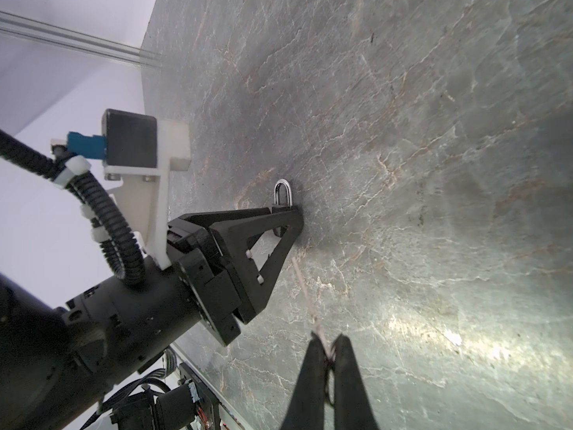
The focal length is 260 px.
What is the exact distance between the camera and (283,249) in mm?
223

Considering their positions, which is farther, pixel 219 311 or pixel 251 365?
pixel 251 365

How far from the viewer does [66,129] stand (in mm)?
737

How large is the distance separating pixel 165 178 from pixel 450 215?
0.551 feet

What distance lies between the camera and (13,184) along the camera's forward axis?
682 mm

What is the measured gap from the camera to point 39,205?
0.702m

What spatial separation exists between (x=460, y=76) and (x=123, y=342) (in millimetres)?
230

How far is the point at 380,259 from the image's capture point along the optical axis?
0.173m

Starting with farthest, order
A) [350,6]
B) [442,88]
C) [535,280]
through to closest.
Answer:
[350,6] > [442,88] > [535,280]

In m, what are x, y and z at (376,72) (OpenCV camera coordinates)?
(0.059, -0.087, 0.162)

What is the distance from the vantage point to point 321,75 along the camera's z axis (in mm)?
204

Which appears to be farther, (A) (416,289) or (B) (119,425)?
(B) (119,425)

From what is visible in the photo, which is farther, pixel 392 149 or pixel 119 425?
pixel 119 425

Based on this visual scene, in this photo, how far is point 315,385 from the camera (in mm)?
72

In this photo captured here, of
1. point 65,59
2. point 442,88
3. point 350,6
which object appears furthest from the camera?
point 65,59

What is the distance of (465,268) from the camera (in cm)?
12.9

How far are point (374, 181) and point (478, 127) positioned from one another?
68 mm

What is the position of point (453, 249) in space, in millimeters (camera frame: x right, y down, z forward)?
(91, 18, 133)

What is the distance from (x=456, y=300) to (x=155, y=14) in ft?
2.427

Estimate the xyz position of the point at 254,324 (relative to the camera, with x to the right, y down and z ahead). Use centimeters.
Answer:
(-3.6, 12.3, 33.8)

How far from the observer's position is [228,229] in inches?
7.24

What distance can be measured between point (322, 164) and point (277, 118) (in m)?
0.077

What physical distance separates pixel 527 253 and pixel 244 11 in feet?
1.087
